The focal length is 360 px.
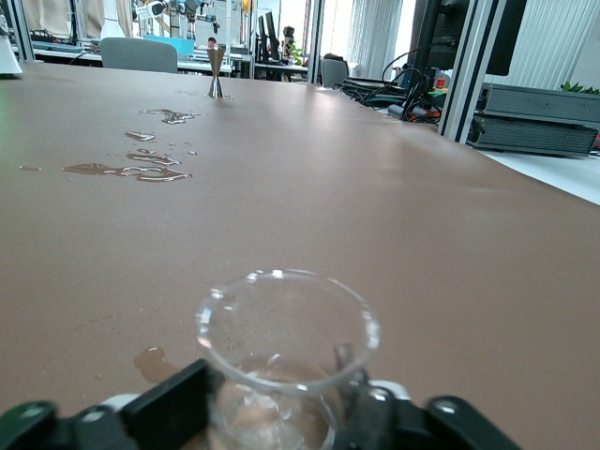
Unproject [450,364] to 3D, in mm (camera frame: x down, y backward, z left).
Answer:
(68, -177, -73)

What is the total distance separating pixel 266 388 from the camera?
134 mm

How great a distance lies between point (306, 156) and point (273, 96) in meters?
0.706

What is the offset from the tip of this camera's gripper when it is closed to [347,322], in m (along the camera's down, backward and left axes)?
(-0.010, -0.024, -0.034)

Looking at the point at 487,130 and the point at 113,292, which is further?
the point at 487,130

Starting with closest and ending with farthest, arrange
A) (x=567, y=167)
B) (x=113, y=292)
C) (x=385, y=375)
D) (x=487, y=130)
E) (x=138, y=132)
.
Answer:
(x=385, y=375) → (x=113, y=292) → (x=138, y=132) → (x=567, y=167) → (x=487, y=130)

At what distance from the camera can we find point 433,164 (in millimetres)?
532

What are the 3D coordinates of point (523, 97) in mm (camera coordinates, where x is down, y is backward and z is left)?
(-248, -693, -427)

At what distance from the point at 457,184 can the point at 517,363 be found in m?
0.309

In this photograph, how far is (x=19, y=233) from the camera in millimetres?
246

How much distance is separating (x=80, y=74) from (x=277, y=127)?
35.13 inches

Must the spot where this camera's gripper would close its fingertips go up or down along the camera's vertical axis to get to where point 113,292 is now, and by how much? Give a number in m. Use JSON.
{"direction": "up", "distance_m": 0.023}

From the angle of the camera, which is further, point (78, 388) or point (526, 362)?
point (526, 362)

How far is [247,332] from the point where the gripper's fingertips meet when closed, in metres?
0.020

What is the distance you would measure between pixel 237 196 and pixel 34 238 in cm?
16.3

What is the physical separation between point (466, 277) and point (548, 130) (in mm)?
638

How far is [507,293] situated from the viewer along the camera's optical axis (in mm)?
239

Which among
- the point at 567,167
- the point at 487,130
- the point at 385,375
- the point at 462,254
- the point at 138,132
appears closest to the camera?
the point at 385,375

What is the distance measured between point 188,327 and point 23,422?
0.232 feet

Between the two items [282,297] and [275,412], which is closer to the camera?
[275,412]

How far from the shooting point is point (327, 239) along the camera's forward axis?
285mm

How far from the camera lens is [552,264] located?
0.283 meters

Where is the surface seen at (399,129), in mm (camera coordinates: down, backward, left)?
(-211, -789, -213)

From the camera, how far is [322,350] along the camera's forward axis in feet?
0.552

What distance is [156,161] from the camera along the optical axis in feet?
1.368

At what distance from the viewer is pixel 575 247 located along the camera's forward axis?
1.046 ft

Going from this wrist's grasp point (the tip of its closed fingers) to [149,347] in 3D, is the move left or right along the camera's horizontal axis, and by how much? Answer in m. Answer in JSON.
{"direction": "left", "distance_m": 0.060}
